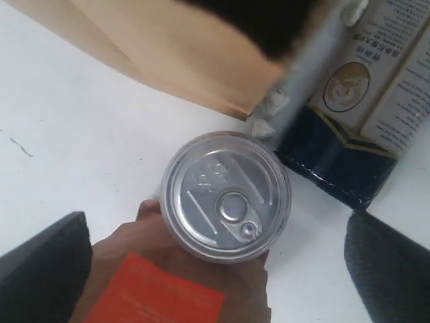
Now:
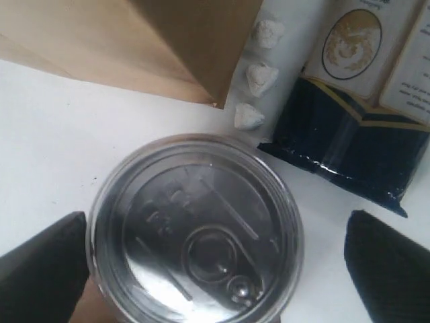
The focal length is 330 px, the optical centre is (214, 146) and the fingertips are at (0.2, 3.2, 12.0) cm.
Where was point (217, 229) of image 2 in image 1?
[238, 192]
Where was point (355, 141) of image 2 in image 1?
[339, 158]
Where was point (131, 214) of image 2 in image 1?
[187, 177]
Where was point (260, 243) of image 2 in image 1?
[264, 205]
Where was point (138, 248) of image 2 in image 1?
[188, 197]
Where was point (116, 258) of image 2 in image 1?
[175, 200]
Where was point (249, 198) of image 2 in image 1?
[261, 176]
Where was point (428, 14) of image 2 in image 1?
[405, 73]
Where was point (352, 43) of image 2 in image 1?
[346, 86]
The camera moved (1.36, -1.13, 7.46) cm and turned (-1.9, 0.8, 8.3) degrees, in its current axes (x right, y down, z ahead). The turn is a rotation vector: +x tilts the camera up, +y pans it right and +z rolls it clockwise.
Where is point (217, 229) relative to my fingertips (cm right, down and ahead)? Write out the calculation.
Same point in image 1: (238, 192)
Lens distortion: small
Corrected for the turn = (238, 192) rotated by (1.9, -0.8, -8.3) degrees = (239, 177)
Disparity in y = 177 − 229 = -52 px
Pixels from centre = 177 − 146 = 31 px
Depth = (focal length × move down − pixels from centre × move ahead) / disparity = (330 × (-1.13) − 31 × 7.46) / (-52) = (-372.9 − 231.26) / (-52) = -604.16 / (-52) = 11.6 cm
Right of the camera = (x − centre x) × depth / focal length = (217 − 214) × 11.6 / 330 = 0.1 cm
Down from the camera = (y − centre y) × depth / focal length = (229 − 146) × 11.6 / 330 = 2.9 cm
From the fingertips = (right, down, depth) − fingertips = (0.1, 2.9, 11.6) − (0.2, 3.2, 12.0) = (-0.1, -0.3, -0.4) cm
Between the fingers? yes
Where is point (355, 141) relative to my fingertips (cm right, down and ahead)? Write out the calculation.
Same point in image 1: (339, 158)
Lens distortion: small
Corrected for the turn = (339, 158) rotated by (1.9, -0.8, -8.3) degrees = (333, 129)
Disparity in x = 333 − 355 = -22 px
Pixels from centre = 333 − 214 = 119 px
Depth = (focal length × move right − pixels from centre × move ahead) / disparity = (330 × 1.36 − 119 × 7.46) / (-22) = (448.8 − 887.74) / (-22) = -438.94 / (-22) = 20.0 cm
Right of the camera = (x − centre x) × depth / focal length = (355 − 214) × 20.0 / 330 = 8.5 cm
Down from the camera = (y − centre y) × depth / focal length = (141 − 146) × 20.0 / 330 = -0.3 cm
From the fingertips = (right, down, depth) − fingertips = (8.5, -0.3, 20.0) − (0.2, 3.2, 12.0) = (8.3, -3.5, 8.0) cm
Between the fingers? no
